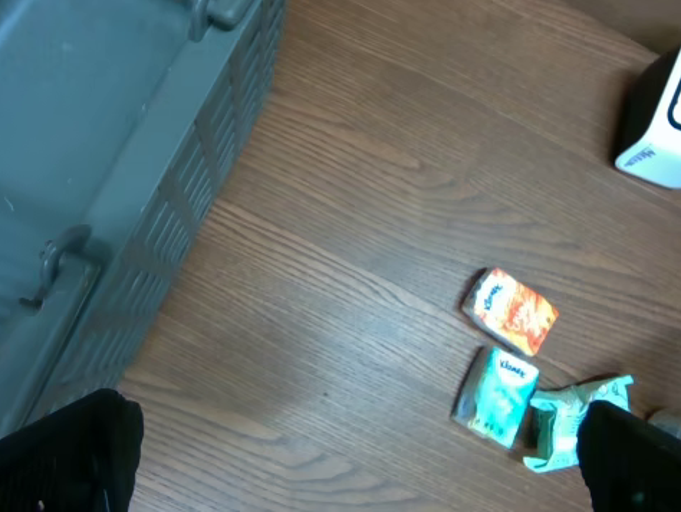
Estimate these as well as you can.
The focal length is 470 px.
Question: Looking at the picture, what's the actual width of the snack bag at pixel (513,312)? I need it in mm. No need to be exact. Format: JSON
Answer: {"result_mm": 54}

Question: If you measured the snack bag at pixel (513,312) with a tape, what would you get along its longest side? I need it in mm. No need to be exact. Format: JSON
Answer: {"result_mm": 78}

Question: How far is the grey basket from me, looking through this camera? I need it in mm. No need to be exact. Format: JSON
Answer: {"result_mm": 393}

